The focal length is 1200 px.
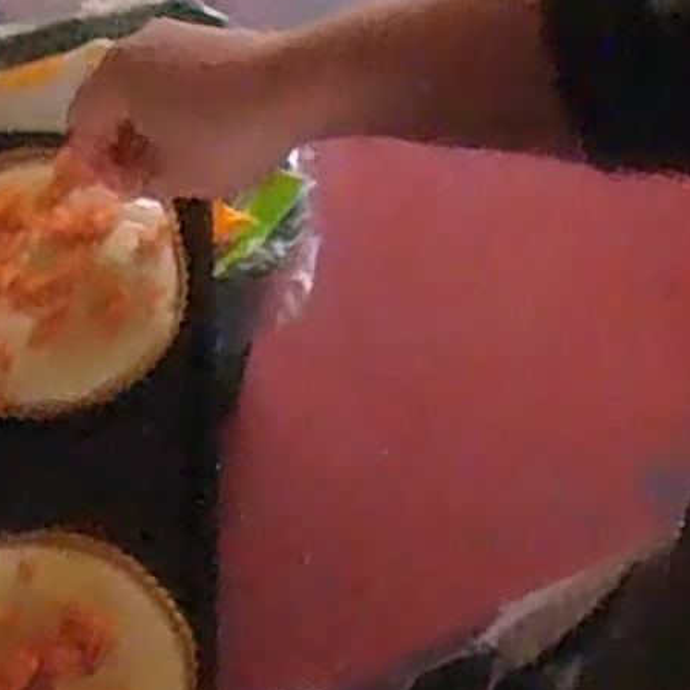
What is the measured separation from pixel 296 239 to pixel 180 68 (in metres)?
0.65

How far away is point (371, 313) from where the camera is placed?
1.40 m

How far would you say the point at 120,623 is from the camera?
1.816 ft

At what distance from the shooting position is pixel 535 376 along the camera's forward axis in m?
1.46

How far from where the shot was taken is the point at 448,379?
4.765 feet

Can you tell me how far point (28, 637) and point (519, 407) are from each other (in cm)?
99.4

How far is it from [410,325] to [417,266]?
73 millimetres

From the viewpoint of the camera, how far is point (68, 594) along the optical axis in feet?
1.83

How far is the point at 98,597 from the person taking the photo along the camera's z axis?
0.56 meters

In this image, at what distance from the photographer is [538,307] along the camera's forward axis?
1.41 meters

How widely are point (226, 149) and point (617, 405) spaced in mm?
1004

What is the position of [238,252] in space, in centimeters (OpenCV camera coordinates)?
(-10.4, -8.9, 115.6)

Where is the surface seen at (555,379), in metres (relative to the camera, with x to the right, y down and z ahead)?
(0.247, 0.043, 1.469)

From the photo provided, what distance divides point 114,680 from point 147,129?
255 millimetres

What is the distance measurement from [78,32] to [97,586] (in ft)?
2.78

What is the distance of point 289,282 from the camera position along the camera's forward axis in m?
1.19

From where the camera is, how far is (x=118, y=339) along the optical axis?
611 mm

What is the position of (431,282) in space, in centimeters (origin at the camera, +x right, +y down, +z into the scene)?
(9.6, -7.0, 140.5)
